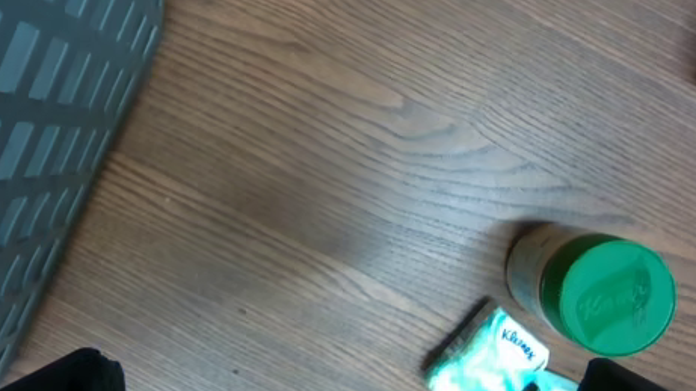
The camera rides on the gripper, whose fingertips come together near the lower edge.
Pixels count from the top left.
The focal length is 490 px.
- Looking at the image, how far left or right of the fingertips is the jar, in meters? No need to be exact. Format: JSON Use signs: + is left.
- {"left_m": -0.13}
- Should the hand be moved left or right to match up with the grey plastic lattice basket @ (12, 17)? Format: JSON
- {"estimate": "left"}
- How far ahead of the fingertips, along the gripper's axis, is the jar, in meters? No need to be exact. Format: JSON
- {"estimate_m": 0.15}
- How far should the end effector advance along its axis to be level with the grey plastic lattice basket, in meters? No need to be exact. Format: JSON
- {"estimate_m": 0.10}
